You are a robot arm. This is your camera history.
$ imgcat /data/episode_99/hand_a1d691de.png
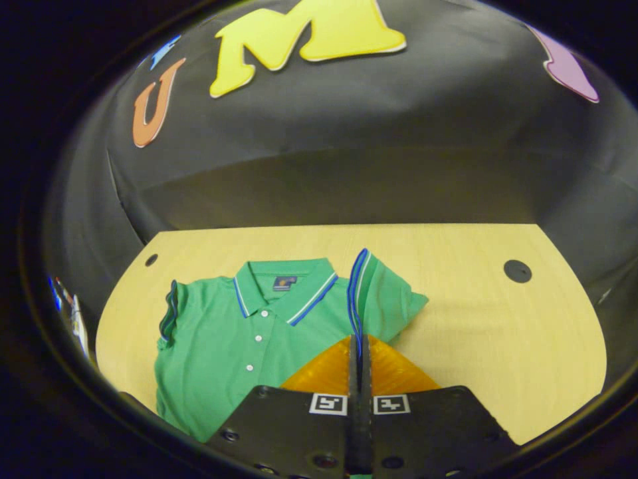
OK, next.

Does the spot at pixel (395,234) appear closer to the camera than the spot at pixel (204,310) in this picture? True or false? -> false
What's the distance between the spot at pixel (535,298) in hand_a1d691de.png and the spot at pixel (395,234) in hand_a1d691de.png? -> 27.4 cm
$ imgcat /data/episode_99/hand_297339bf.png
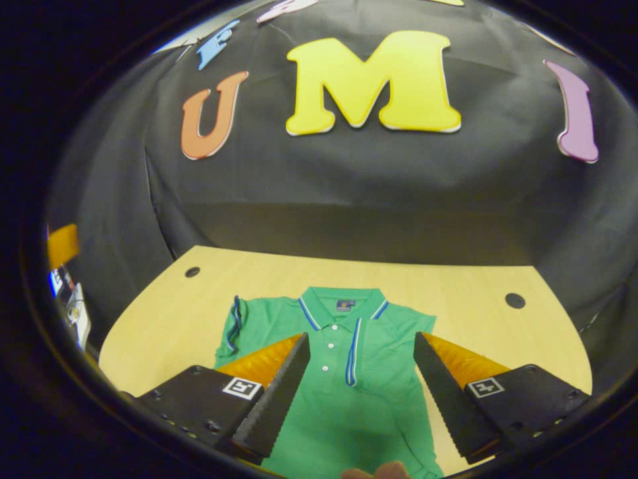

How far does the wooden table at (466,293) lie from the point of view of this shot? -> 36.0 cm
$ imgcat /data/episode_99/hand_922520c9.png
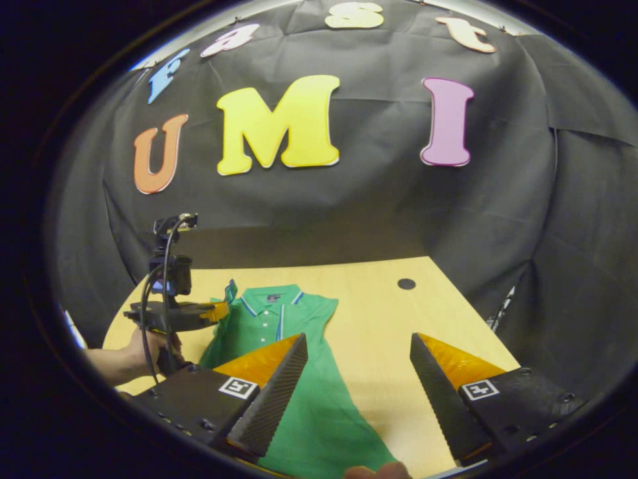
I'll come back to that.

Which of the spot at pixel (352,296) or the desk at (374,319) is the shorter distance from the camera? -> the desk at (374,319)
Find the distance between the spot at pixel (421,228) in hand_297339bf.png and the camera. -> 40.7 cm
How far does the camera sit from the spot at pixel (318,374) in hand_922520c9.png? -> 32.7 cm
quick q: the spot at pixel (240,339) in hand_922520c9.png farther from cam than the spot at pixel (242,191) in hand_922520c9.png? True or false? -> false
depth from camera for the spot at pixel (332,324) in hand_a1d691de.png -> 23.8 cm
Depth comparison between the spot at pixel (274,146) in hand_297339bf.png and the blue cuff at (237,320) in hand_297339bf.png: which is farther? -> the spot at pixel (274,146) in hand_297339bf.png
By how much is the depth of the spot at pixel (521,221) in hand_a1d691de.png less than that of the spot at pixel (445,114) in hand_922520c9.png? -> 10.9 cm
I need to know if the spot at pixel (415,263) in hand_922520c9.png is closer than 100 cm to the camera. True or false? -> true
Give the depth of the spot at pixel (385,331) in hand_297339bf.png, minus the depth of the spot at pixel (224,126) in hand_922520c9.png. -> -16.9 cm
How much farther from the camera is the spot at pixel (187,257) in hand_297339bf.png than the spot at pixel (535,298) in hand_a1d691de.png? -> 47.4 cm
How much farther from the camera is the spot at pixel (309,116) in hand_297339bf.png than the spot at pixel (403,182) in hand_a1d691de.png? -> 6.1 cm
